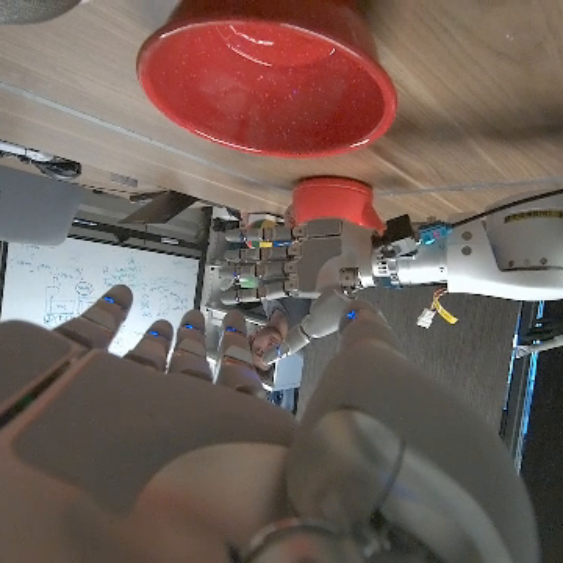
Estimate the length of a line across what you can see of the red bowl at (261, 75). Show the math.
True size ≈ 14.6 cm
Edges: (139, 78), (390, 78)
Apparent size = 390 − 139 = 251 px
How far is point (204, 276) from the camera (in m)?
2.640
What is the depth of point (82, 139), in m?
0.535
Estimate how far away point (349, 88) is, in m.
0.240
